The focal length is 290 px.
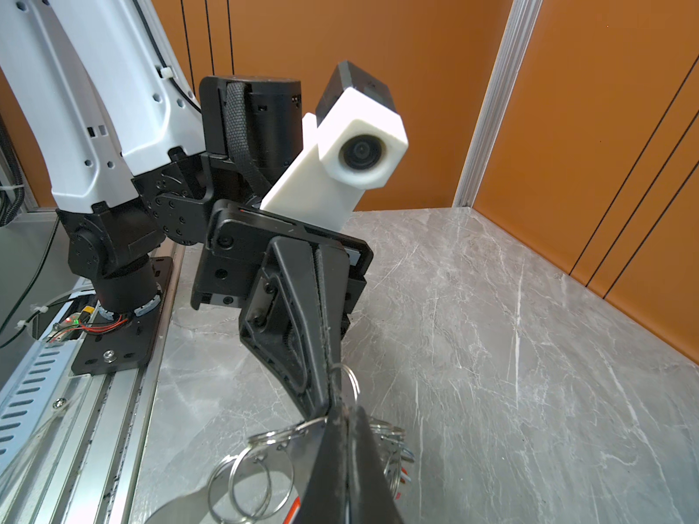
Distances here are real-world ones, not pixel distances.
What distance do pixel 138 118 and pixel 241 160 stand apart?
8.9 cm

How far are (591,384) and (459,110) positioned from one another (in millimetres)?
626

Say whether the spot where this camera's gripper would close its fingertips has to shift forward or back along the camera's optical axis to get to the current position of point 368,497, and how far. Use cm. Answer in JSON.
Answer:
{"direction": "back", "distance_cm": 3.4}

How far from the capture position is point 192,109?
23.6 centimetres

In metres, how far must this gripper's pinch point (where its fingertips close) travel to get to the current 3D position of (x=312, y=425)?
0.025

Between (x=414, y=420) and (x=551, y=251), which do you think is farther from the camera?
(x=551, y=251)

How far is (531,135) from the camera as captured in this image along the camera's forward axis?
68.0 centimetres

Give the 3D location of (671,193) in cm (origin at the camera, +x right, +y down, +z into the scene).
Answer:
(51.4, -10.3, 47.3)

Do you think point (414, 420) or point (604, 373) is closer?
point (414, 420)

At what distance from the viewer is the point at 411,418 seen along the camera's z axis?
0.318 m

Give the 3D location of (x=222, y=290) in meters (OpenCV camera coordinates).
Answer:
(-0.072, 0.015, 0.167)

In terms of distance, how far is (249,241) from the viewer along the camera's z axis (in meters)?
0.150

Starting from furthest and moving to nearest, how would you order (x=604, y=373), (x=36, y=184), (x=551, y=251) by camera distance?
(x=551, y=251) > (x=36, y=184) > (x=604, y=373)

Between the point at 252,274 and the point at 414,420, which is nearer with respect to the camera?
the point at 252,274

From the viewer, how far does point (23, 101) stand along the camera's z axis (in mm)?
241

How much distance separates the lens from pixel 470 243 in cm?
65.6

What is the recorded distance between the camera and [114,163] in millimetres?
284

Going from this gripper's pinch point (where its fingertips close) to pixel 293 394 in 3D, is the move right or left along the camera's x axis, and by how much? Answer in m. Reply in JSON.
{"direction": "left", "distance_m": 0.023}

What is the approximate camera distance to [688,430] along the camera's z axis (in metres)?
0.349

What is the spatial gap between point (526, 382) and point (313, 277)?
1.168ft

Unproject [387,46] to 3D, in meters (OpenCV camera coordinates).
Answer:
(0.080, -0.429, 0.613)

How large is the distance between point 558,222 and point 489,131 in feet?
0.946

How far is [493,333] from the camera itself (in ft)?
1.428

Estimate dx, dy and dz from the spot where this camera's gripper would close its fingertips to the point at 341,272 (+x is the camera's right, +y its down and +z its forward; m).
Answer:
(-0.003, -0.042, 0.063)

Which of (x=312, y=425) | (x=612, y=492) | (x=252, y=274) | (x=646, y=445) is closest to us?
(x=312, y=425)

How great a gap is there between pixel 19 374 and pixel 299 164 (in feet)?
1.263

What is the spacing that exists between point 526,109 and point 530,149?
0.089 m
